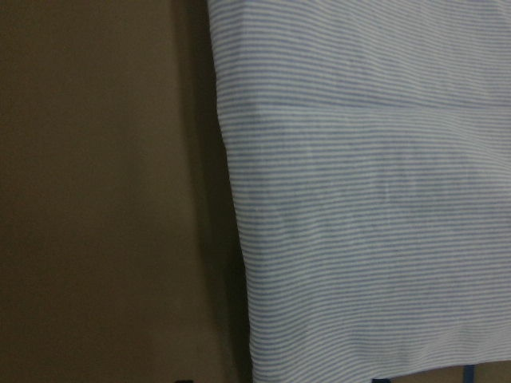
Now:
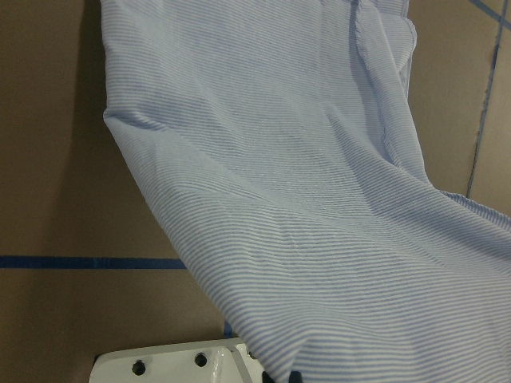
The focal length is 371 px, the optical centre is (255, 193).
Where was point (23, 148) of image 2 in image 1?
[167, 352]
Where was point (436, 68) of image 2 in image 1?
out of view
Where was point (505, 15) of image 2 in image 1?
out of view
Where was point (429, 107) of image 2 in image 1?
out of view
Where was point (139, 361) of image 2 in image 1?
out of view
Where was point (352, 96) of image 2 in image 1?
out of view
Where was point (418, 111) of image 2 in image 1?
out of view
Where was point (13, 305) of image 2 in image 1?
out of view
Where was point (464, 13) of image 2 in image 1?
out of view
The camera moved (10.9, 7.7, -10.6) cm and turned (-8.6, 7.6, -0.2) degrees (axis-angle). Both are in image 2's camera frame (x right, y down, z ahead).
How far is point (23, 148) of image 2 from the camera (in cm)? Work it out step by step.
Match in image 1: (167, 352)
Lens distortion: small
With the camera's turn undone = (167, 352) rotated by (8.6, -7.6, 0.2) degrees = (119, 294)
Shift in y = 294 - 148 = 146 px
Pixels from centre = 294 - 193 = 101 px
Depth = (focal length * move down - pixels from centre * move ahead) / shift = (371 * 7.7 - 101 * (-10.6)) / 146 = (2856.7 - (-1070.6)) / 146 = 3927.3 / 146 = 26.9 cm
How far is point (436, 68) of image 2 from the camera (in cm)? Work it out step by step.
Match in image 1: out of view, so can't triangulate
Depth ~ 50.6 cm
